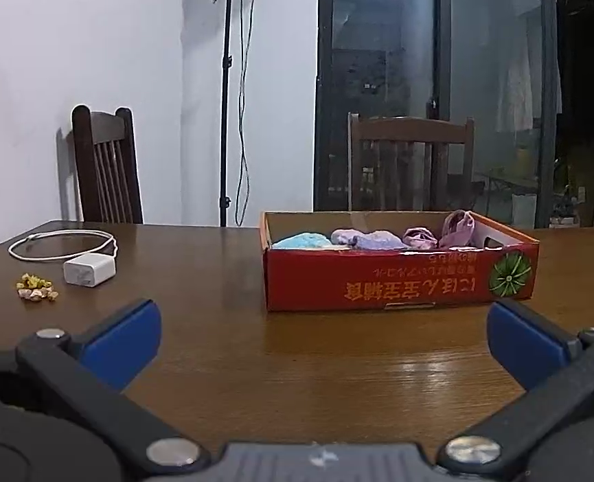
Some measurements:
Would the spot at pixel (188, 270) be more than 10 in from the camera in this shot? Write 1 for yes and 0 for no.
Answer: 1
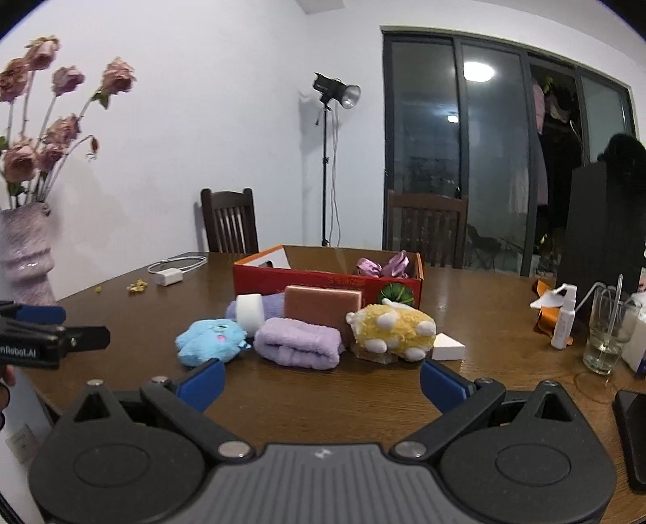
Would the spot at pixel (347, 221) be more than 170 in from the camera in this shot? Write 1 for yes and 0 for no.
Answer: 0
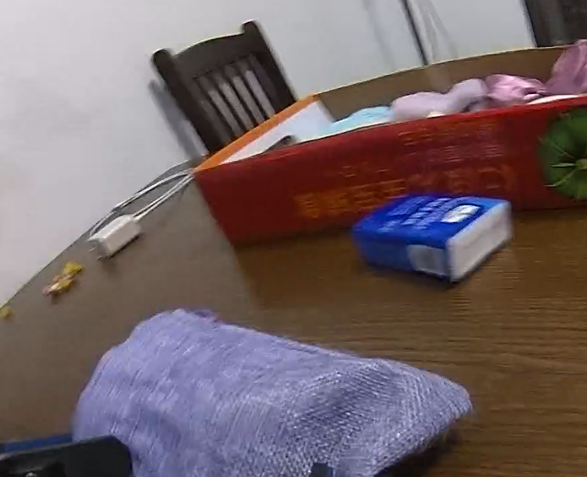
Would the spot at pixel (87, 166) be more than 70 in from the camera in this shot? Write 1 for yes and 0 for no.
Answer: 0
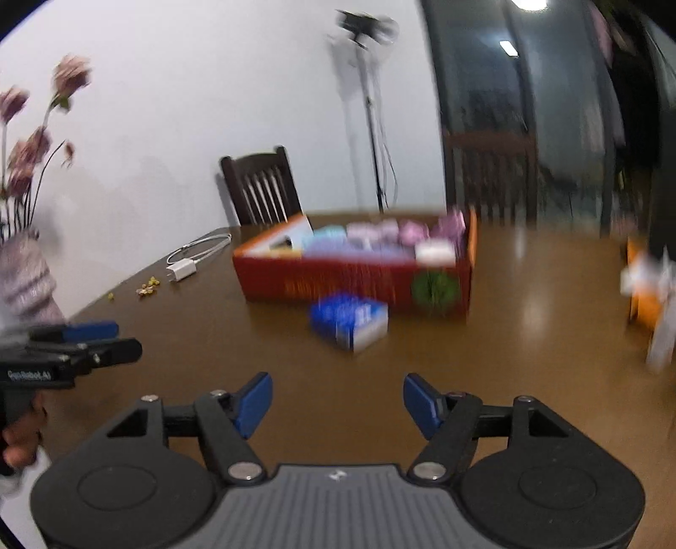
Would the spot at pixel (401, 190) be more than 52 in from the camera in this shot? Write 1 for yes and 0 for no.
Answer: 1
